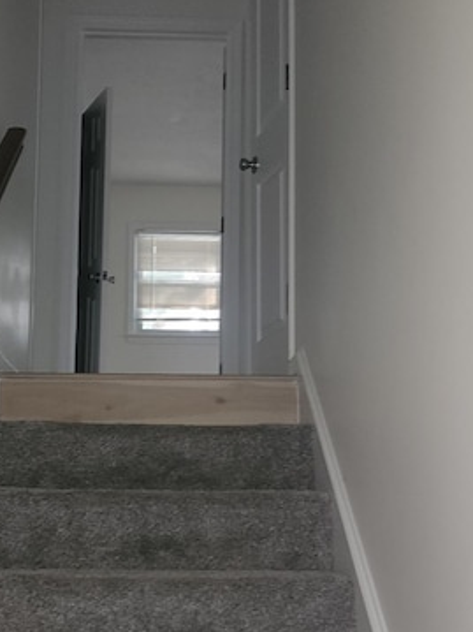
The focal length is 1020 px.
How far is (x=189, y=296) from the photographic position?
7920 millimetres

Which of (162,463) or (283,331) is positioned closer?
(162,463)

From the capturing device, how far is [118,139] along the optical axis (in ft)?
24.1

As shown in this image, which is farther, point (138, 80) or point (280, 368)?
point (138, 80)

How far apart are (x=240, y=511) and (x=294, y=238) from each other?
4.02ft

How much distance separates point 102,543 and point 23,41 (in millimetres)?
2187

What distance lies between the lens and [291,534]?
2471 mm

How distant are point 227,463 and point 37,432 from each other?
528mm

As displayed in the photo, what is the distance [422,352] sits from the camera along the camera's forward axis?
187 centimetres

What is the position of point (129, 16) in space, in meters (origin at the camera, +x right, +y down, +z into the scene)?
(-0.53, -1.47, 5.09)

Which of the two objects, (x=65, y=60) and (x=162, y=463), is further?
(x=65, y=60)

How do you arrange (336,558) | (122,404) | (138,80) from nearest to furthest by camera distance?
(336,558), (122,404), (138,80)

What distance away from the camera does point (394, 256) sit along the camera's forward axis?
2115 mm

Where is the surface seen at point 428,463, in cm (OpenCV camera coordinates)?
(33, 26, 180)

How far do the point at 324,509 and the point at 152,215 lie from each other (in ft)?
18.9

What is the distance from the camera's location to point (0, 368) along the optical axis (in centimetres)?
318

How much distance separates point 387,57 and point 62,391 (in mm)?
1419

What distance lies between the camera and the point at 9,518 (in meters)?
2.41

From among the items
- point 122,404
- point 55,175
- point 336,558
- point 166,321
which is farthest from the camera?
point 166,321

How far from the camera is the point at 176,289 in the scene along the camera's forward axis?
7.92 meters

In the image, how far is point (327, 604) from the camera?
220 cm

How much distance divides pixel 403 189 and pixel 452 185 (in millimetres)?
323

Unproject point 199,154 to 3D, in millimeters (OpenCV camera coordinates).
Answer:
(-280, -1182, 7569)
